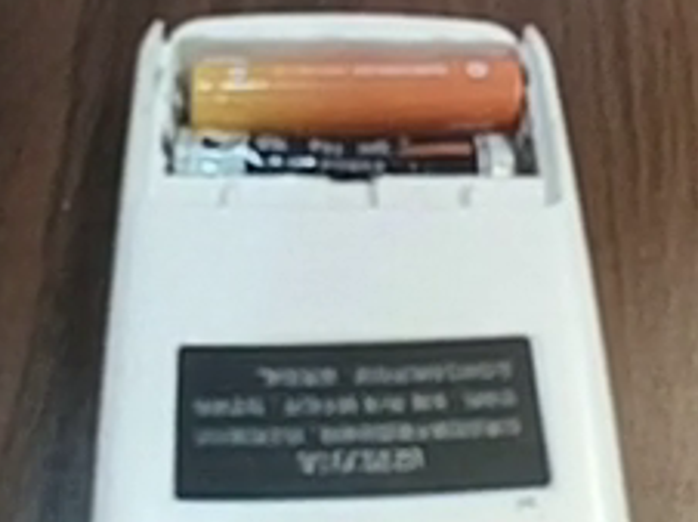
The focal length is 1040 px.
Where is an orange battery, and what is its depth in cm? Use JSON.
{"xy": [362, 91], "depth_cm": 13.2}
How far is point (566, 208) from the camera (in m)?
0.119
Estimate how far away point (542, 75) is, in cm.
13.2
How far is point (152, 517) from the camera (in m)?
0.093
